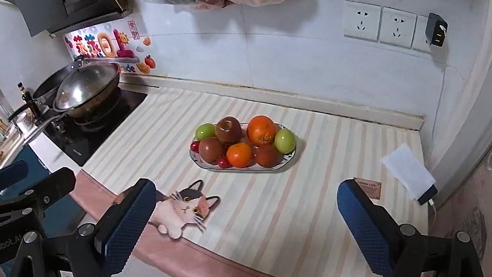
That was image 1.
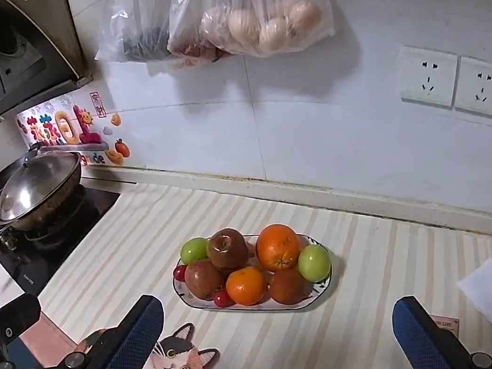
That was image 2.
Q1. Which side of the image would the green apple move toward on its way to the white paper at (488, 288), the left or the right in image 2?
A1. right

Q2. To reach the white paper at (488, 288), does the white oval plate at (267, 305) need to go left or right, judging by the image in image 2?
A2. right

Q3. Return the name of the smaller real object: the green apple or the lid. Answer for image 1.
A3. the green apple

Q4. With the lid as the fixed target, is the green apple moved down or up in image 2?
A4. up

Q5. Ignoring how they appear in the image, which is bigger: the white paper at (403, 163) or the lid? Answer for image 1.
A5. the lid

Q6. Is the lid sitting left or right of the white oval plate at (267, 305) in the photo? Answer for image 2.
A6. left

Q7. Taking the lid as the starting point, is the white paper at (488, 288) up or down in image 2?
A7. down

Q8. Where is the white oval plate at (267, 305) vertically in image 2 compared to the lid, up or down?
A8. down

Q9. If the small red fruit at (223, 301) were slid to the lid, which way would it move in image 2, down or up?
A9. up

